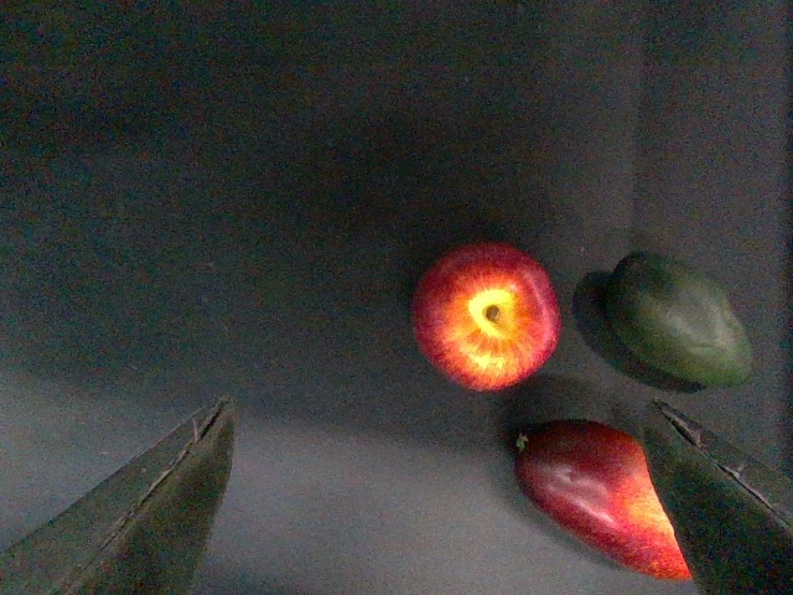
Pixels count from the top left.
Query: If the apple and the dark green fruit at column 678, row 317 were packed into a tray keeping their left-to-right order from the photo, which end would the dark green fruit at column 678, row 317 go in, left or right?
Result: right
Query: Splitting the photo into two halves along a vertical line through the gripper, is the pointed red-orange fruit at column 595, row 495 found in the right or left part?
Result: right
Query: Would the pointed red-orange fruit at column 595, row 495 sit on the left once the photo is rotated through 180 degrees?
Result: yes
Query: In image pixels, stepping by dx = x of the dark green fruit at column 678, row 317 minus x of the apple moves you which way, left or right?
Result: right
